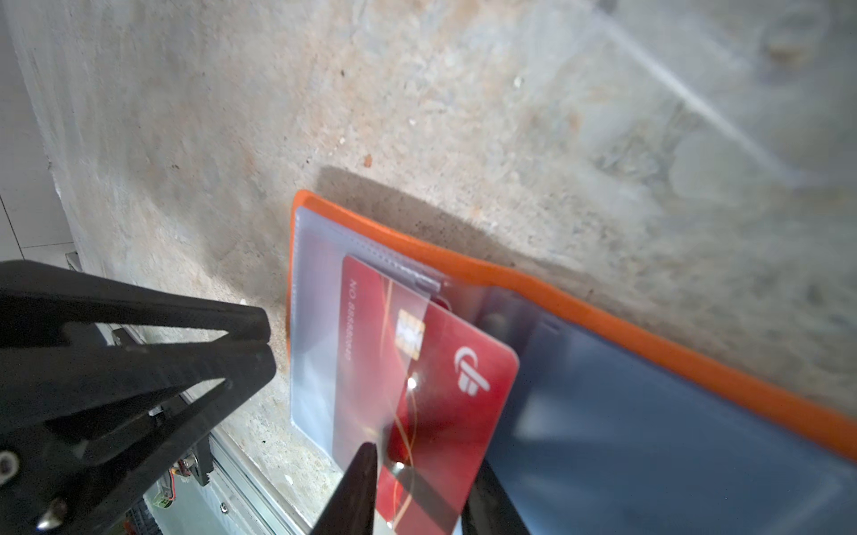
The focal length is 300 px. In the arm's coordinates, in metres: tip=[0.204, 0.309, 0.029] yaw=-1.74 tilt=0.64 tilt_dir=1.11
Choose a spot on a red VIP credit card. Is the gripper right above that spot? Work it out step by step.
Red VIP credit card: at (424, 374)
Going straight down, the gripper lands at: (409, 460)
Error right in the image: about 0.006 m
Error up in the image: about 0.030 m
Image right, in the arm's axes = (cos(yaw), sin(yaw)) = (cos(-1.74), sin(-1.74)) = (-0.168, -0.986)
Image up, in the arm's axes = (-sin(yaw), cos(yaw)) = (0.986, -0.168)
Move = error right * image right + error up * image up = 0.006 * (-0.168, -0.986) + 0.030 * (0.986, -0.168) = (0.029, -0.011) m
New position = tip + move = (0.204, 0.309) + (0.029, -0.011) = (0.233, 0.298) m
Length of the move = sqrt(0.029^2 + (-0.011)^2) = 0.031 m
Lined up (within 0.02 m)? 0.031 >= 0.02, so no
